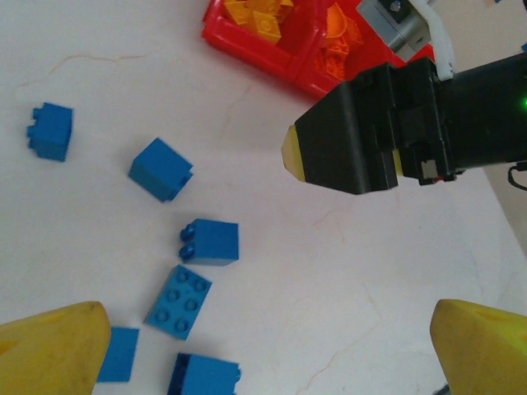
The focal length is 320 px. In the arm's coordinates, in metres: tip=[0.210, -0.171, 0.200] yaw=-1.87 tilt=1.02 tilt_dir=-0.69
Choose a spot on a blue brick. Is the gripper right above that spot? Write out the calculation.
Blue brick: pixel (174, 312)
Going straight down, the gripper lands at: (138, 342)
Error right in the image ~ 0.019 m
Error up in the image ~ 0.020 m
Image right, in the arm's axes = (cos(yaw), sin(yaw)) = (cos(-1.87), sin(-1.87)) = (-0.295, -0.956)
Image up, in the arm's axes = (-sin(yaw), cos(yaw)) = (0.956, -0.295)
Move = error right * image right + error up * image up = 0.019 * (-0.295, -0.956) + 0.020 * (0.956, -0.295) = (0.014, -0.024) m
Goal = tip + move = (0.210, -0.171) + (0.014, -0.024) = (0.224, -0.195) m
Distance to move = sqrt(0.014**2 + (-0.024)**2) = 0.028 m
Lined up (within 0.02 m)? 0.028 >= 0.02, so no
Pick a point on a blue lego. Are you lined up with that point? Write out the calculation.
Blue lego: pixel (158, 169)
Going straight down, the gripper lands at: (138, 342)
Error right in the image ~ -0.011 m, after correcting for the viewing angle (in raw pixels, the point is right of the landing spot)
Error up in the image ~ 0.126 m
Image right, in the arm's axes = (cos(yaw), sin(yaw)) = (cos(-1.87), sin(-1.87)) = (-0.295, -0.956)
Image up, in the arm's axes = (-sin(yaw), cos(yaw)) = (0.956, -0.295)
Move = error right * image right + error up * image up = -0.011 * (-0.295, -0.956) + 0.126 * (0.956, -0.295) = (0.124, -0.027) m
Goal = tip + move = (0.210, -0.171) + (0.124, -0.027) = (0.334, -0.198) m
Distance to move = sqrt(0.124**2 + (-0.027)**2) = 0.127 m
Lined up (within 0.02 m)? 0.127 >= 0.02, so no
